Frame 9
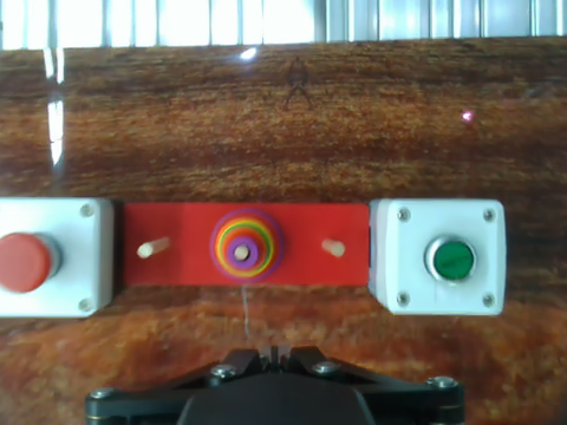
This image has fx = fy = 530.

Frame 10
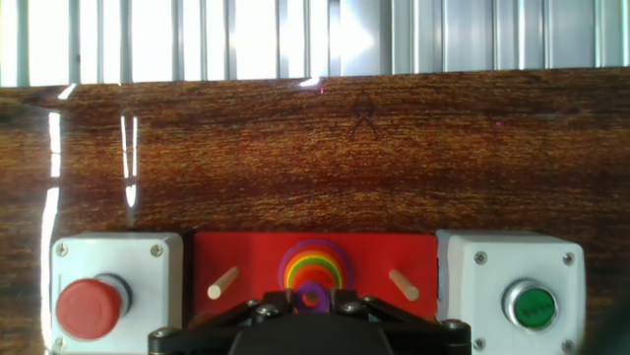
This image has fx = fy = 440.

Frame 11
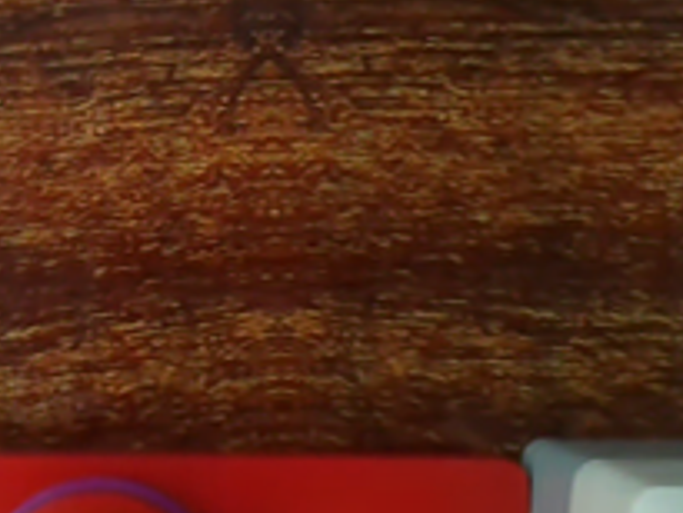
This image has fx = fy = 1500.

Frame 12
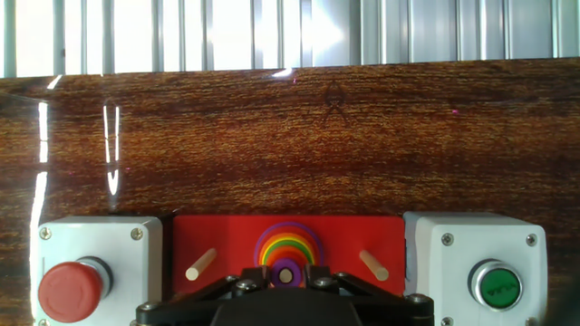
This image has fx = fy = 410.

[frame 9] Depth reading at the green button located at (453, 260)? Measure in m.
0.317
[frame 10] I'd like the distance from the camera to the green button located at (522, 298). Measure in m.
0.253
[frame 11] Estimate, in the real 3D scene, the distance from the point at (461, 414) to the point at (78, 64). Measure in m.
0.113
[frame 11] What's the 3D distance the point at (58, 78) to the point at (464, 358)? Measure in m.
0.107
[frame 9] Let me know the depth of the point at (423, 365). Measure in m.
0.403
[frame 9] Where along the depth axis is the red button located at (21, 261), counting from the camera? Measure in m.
0.298
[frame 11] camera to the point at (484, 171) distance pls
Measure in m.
0.335
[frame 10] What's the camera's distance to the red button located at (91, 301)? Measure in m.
0.243
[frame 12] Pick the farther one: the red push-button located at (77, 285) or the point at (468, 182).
point at (468, 182)
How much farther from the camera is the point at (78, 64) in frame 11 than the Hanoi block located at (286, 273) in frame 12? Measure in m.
0.066
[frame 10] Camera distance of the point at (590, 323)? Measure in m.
0.337
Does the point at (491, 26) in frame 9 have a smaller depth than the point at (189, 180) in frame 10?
No
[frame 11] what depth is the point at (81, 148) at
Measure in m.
0.322
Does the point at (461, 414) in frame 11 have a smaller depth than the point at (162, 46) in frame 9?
Yes
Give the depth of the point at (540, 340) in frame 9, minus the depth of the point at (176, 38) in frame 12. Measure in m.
0.073
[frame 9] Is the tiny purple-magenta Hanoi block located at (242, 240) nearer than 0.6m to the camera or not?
Yes
